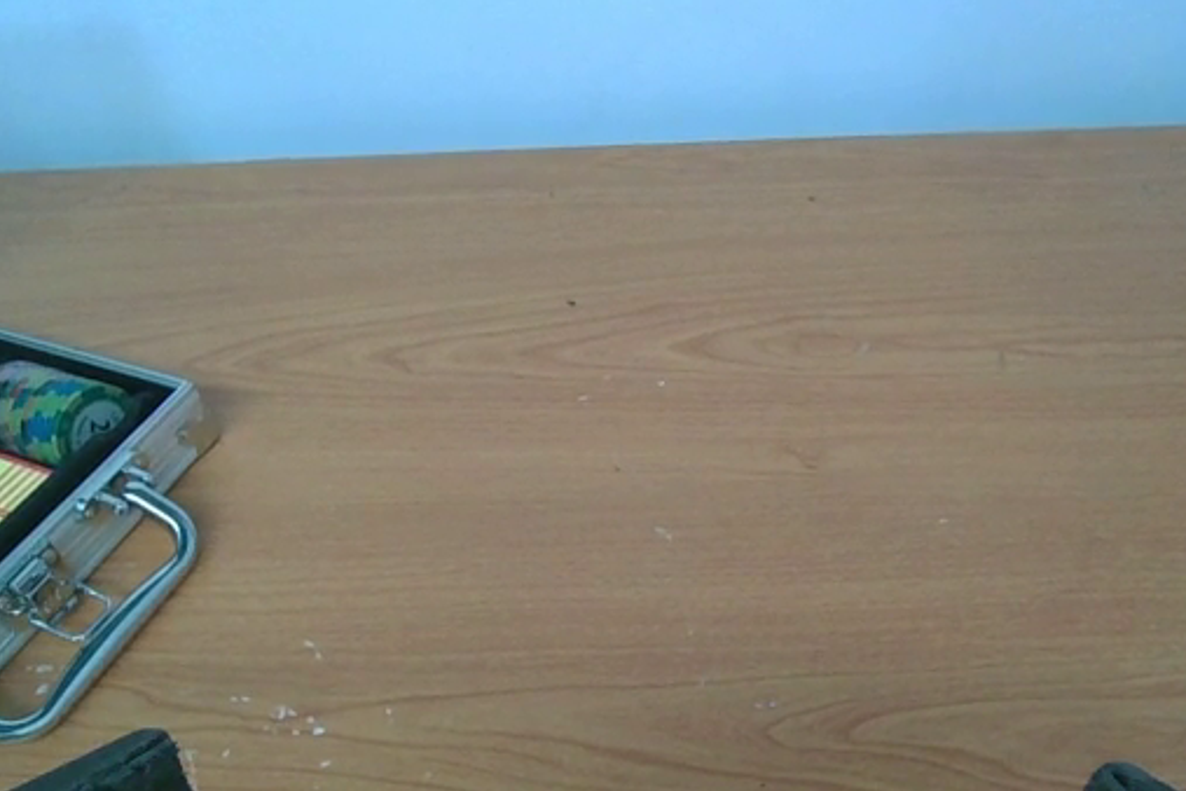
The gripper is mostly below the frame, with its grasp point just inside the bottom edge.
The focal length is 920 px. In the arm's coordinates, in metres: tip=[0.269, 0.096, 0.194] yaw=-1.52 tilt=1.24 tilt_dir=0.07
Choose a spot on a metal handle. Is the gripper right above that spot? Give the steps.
Metal handle: at (115, 633)
Going straight down, the gripper lands: below the picture
Offset right in the picture ~ -0.205 m
Offset up in the picture ~ 0.144 m
Picture right, in the arm's axes = (cos(yaw), sin(yaw)) = (cos(-1.52), sin(-1.52)) = (0.051, -0.999)
Picture up, in the arm's axes = (-sin(yaw), cos(yaw)) = (0.999, 0.051)
Move = offset right * picture right + offset up * picture up = -0.205 * (0.051, -0.999) + 0.144 * (0.999, 0.051) = (0.133, 0.212) m
Goal = tip + move = (0.269, 0.096) + (0.133, 0.212) = (0.402, 0.308) m
Length of the move = sqrt(0.133**2 + 0.212**2) = 0.250 m
Lined up (within 0.02 m)? 0.250 >= 0.02, so no
